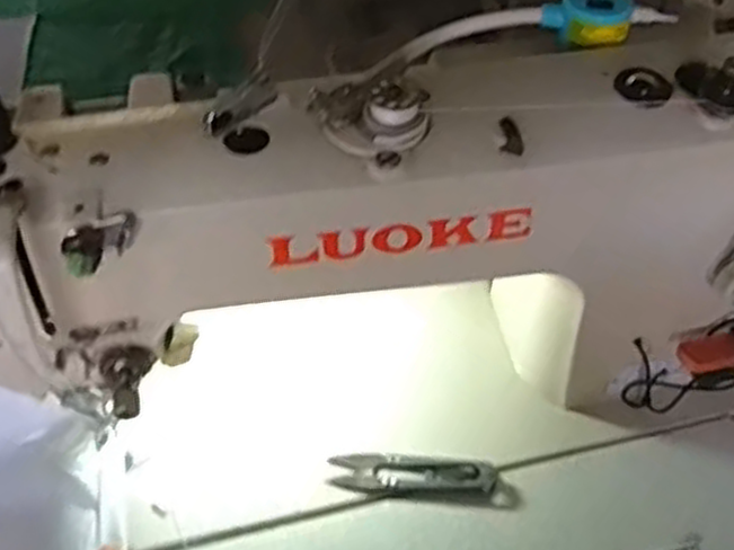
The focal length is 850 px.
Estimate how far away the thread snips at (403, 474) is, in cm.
51.5
